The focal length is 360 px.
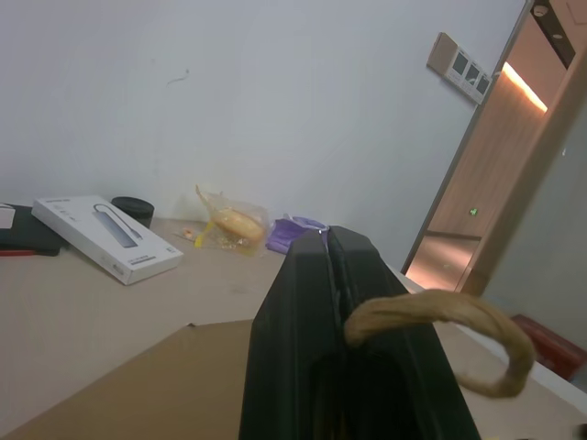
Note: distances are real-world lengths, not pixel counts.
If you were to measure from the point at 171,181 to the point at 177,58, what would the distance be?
20.2 centimetres

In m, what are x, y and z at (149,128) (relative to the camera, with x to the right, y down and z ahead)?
(-0.228, -0.148, 0.573)

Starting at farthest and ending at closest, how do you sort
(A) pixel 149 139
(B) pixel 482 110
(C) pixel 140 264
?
(B) pixel 482 110 → (A) pixel 149 139 → (C) pixel 140 264

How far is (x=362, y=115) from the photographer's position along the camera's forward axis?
2.780 feet

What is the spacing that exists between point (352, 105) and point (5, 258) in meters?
0.692

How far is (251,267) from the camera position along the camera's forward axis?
0.588m

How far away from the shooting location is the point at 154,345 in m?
0.342

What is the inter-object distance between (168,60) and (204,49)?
63 millimetres

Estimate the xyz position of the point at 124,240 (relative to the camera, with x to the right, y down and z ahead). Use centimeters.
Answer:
(-21.7, 2.5, 46.1)

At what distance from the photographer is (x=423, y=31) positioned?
0.848 metres

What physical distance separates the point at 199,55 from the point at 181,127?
0.119m

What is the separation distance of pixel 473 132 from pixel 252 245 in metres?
0.945

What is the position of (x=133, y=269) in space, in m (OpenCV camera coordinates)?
(-0.186, 0.056, 0.420)

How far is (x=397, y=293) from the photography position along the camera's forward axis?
2.67 inches

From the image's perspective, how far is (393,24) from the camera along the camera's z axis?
791mm

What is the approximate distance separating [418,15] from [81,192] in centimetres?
79.6

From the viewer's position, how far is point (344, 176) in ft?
2.938

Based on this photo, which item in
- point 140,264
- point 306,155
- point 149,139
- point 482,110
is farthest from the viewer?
point 482,110

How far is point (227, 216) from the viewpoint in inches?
24.11

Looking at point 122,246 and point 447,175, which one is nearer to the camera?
point 122,246

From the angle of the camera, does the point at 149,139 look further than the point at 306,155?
No

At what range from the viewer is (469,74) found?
1006mm

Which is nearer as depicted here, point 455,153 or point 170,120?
point 170,120
